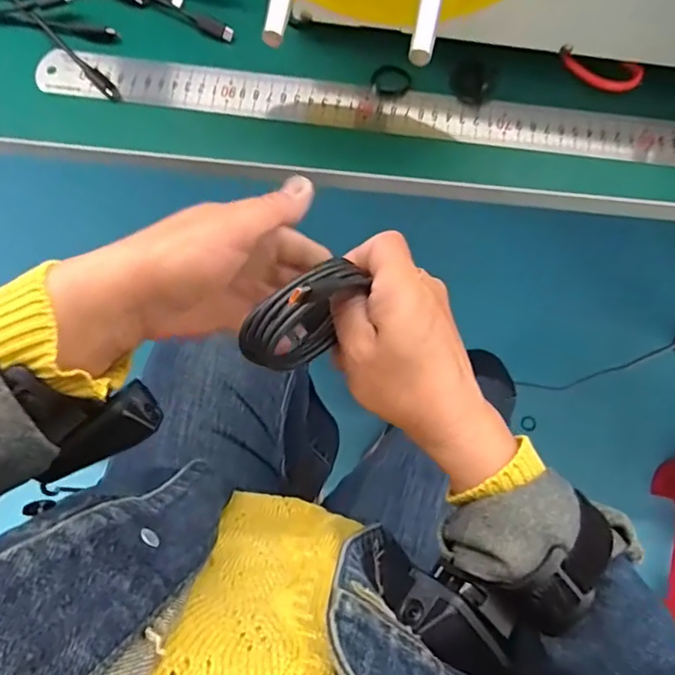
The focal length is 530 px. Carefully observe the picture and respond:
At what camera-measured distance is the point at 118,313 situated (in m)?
0.24

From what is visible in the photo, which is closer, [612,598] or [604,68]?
[612,598]

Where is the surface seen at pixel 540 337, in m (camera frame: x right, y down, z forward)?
(0.481, -0.001, 1.252)

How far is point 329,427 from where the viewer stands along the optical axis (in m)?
0.76

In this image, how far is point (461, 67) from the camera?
386 mm

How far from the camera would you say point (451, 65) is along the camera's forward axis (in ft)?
1.27

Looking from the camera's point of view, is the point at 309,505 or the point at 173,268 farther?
the point at 309,505

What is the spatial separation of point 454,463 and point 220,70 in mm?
325

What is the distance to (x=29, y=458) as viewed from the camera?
0.804 feet

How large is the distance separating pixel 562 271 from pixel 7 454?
1.19 metres

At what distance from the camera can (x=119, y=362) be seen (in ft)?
0.93

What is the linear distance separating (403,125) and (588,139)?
0.426 ft

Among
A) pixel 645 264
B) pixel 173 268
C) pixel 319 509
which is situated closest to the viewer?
pixel 173 268

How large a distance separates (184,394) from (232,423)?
0.161 feet

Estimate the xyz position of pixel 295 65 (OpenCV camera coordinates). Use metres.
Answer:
(-0.031, -0.205, 0.399)

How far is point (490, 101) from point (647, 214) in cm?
13.6

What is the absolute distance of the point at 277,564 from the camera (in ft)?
0.84

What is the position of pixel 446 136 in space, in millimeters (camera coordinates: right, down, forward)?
(78, -144, 377)

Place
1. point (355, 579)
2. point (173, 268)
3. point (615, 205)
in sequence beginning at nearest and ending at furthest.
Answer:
point (355, 579) → point (173, 268) → point (615, 205)

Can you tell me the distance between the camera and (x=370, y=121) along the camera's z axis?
37.8cm

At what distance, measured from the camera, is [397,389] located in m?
0.25

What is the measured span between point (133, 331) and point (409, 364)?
0.447 ft

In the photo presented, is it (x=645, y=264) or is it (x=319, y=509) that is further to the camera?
(x=645, y=264)
